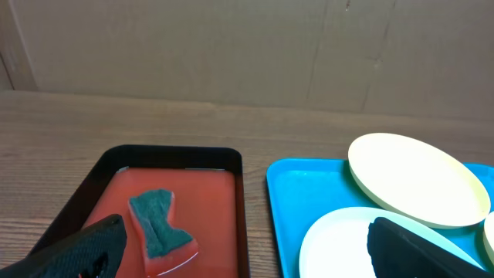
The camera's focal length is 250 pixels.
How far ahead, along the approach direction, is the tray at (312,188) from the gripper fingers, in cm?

22.5 centimeters

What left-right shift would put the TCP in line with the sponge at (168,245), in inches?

3.0 inches left

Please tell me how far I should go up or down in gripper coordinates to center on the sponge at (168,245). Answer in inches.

4.8 inches down

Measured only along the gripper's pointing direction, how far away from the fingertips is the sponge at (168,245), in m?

0.098 meters

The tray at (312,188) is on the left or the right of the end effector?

right

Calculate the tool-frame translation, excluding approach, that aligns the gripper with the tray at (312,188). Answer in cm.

9.4 centimeters right, 15.0 centimeters down

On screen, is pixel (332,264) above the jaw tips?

no

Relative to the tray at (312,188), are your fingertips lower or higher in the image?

lower

